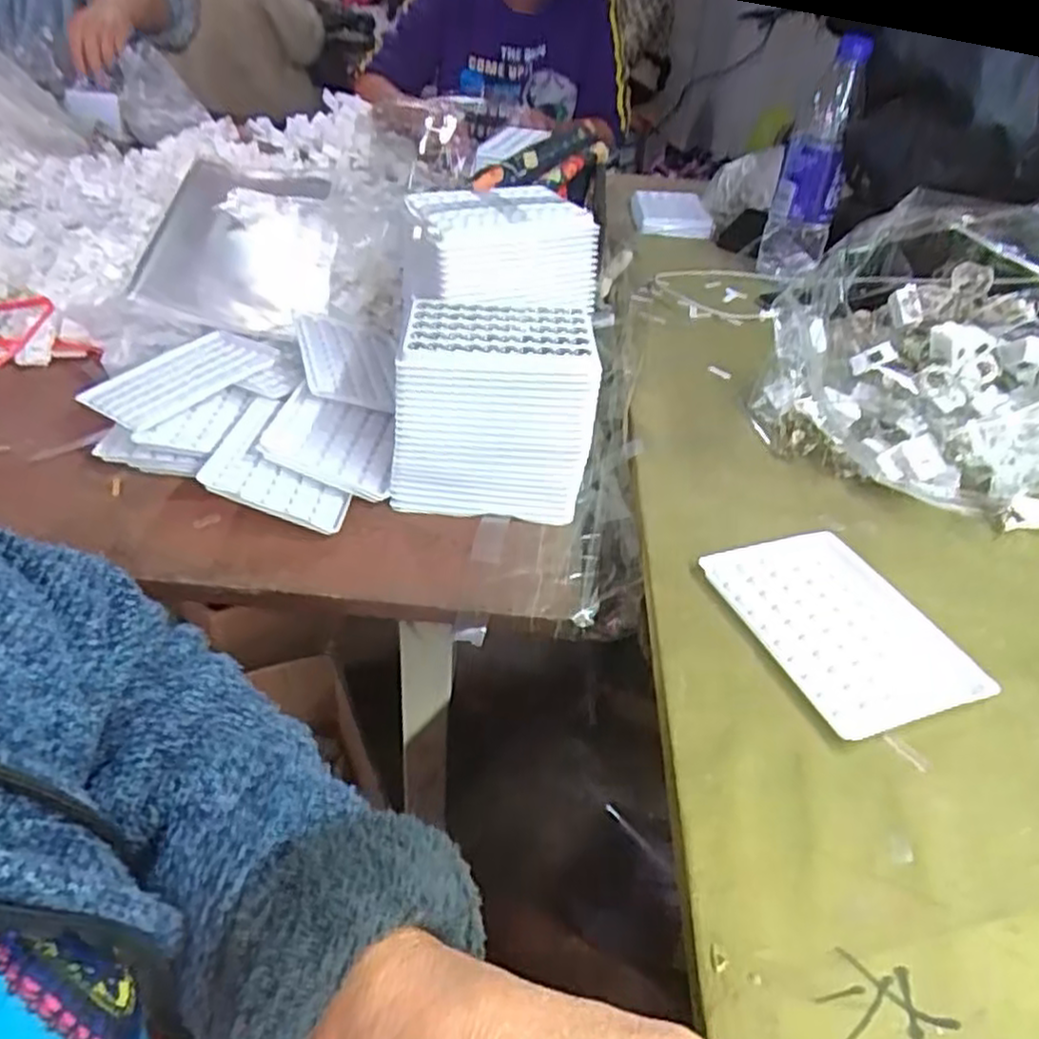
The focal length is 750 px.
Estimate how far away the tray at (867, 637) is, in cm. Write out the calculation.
Opposite edges: (699, 560), (999, 692)
True span ~ 17.2 cm
Span in pixels = sqrt((999 - 699)**2 + (692 - 560)**2) = 328 px
Depth = focal length * true span / span in pixels = 750 * 17.2 / 328 = 39.3 cm
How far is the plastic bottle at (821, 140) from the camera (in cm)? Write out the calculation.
Opposite edges: (849, 33), (784, 278)
True span ~ 25.4 cm
Span in pixels = sqrt((849 - 784)**2 + (278 - 33)**2) = 253 px
Depth = focal length * true span / span in pixels = 750 * 25.4 / 253 = 75.3 cm
